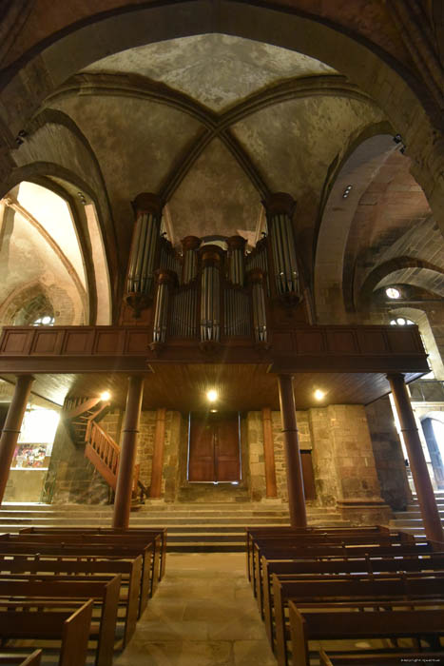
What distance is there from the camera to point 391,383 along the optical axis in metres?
7.89

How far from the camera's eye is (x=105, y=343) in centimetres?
809

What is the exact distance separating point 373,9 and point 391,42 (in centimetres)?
58

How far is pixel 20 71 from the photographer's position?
3760mm

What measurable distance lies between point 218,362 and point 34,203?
874 centimetres

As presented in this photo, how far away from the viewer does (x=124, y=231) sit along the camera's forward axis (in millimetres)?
10984

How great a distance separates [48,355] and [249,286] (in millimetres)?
5287

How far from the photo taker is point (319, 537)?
4.54m

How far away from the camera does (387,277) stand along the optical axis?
43.9ft

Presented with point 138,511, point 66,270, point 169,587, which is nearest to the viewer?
point 169,587

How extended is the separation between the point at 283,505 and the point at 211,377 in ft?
14.6

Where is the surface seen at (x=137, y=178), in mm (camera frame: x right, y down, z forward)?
(-2712, -4952, 10523)

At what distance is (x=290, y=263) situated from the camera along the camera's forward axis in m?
8.91

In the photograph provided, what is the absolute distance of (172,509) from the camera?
912cm

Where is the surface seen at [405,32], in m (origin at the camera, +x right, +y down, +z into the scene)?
(2.29, -3.75, 4.10)

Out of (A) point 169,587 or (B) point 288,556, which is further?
(A) point 169,587

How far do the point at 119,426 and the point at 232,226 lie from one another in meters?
8.42

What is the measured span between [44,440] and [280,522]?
1016 cm

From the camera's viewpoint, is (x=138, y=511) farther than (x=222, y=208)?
No

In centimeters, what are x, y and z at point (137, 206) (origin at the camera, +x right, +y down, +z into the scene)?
(-262, -390, 1016)

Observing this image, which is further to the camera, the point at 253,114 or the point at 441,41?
the point at 253,114

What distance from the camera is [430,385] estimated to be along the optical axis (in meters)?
12.8

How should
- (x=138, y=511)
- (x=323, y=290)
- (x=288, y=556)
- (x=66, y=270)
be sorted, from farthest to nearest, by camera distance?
(x=66, y=270), (x=323, y=290), (x=138, y=511), (x=288, y=556)
